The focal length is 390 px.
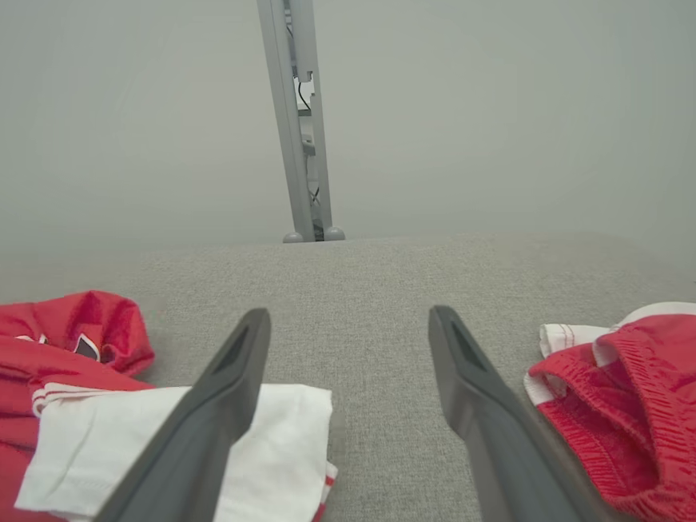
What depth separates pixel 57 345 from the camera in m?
0.233

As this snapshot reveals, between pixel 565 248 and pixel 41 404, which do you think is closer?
pixel 41 404

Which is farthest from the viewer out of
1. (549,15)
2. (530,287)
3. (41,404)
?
(549,15)

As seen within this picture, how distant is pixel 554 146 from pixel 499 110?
119mm

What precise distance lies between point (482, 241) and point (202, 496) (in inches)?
15.82

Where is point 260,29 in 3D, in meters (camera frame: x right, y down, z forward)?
(-0.125, -0.331, 0.580)

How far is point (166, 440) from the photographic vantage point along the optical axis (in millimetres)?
64

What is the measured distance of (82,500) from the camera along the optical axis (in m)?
0.149

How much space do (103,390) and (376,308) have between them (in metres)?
0.192

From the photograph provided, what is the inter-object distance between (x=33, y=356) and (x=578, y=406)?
0.967 feet

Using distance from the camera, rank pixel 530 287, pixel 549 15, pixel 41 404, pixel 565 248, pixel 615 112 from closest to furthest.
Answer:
pixel 41 404
pixel 530 287
pixel 565 248
pixel 549 15
pixel 615 112

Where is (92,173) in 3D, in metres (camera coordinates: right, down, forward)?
(-0.434, -0.149, 0.667)

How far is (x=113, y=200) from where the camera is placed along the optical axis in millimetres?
693

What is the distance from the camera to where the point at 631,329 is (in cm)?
21.7

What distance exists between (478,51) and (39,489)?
0.682 meters

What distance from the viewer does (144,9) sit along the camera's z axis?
1.833 feet

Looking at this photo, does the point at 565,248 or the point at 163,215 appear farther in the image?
the point at 163,215

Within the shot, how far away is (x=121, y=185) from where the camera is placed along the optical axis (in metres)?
0.681

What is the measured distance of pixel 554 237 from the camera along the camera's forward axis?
42.6cm

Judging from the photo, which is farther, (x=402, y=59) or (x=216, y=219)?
(x=216, y=219)

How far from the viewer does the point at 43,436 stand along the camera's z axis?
0.522 feet

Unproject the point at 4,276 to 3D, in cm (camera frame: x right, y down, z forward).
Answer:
(-37.0, 1.6, 41.1)

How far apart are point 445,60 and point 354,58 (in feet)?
0.447
